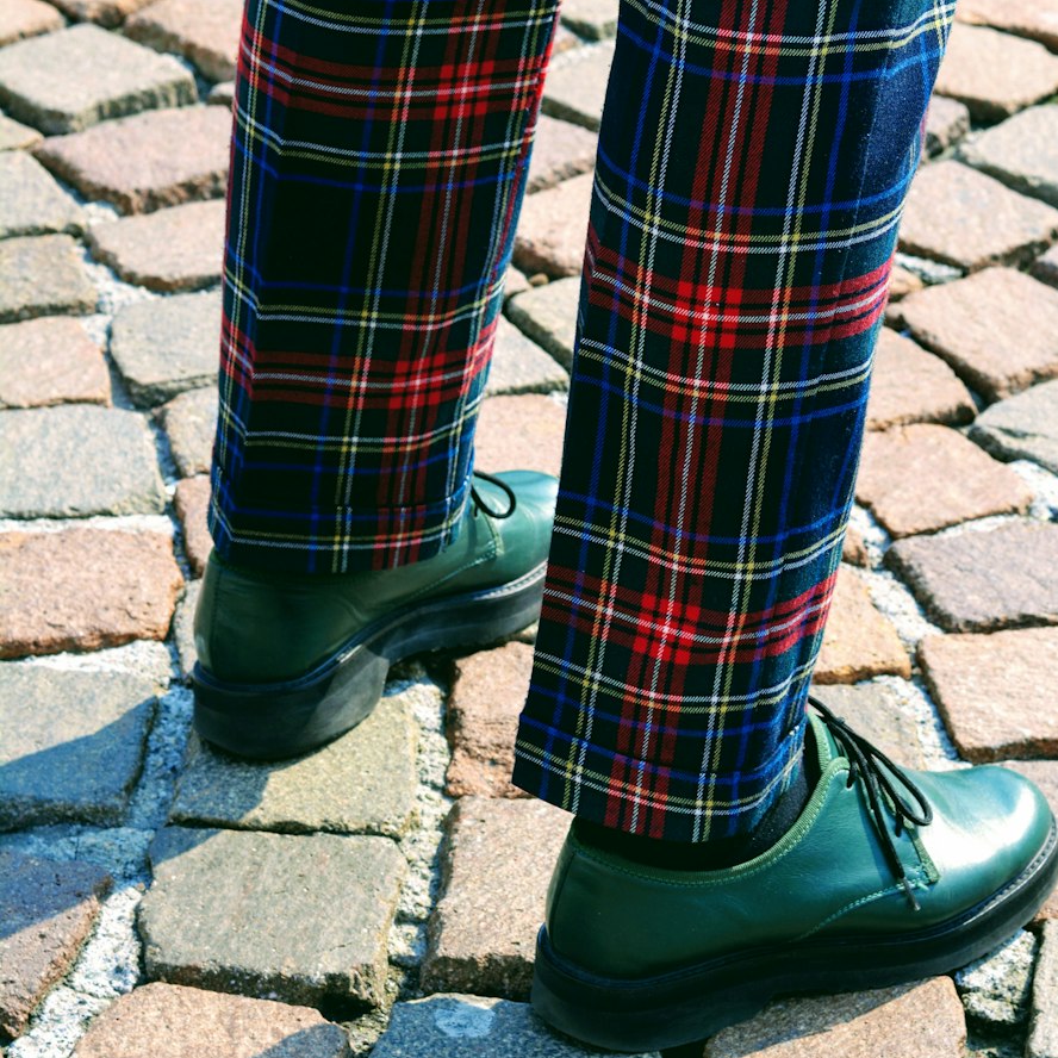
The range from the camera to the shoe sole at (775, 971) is 1.34 m.
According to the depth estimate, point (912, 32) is 1.15 m from the camera.
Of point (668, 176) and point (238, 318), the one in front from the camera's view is point (668, 176).
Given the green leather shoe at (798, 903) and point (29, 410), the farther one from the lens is point (29, 410).
